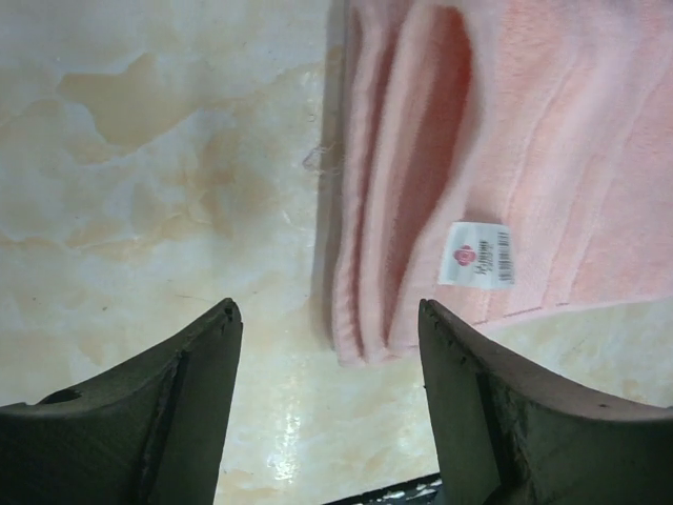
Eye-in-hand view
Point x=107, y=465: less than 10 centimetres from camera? Yep
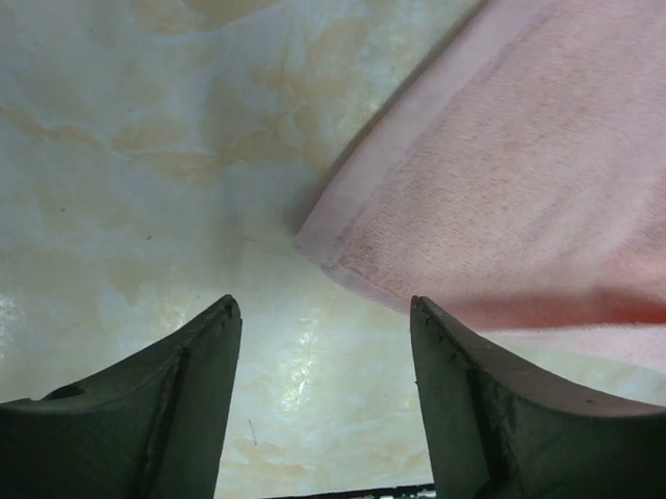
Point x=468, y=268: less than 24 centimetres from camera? Yep
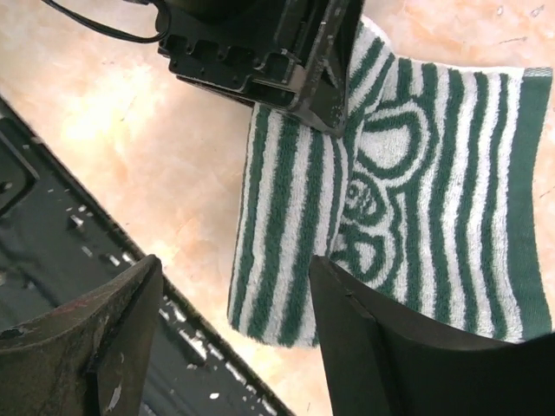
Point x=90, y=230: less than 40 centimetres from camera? Yep
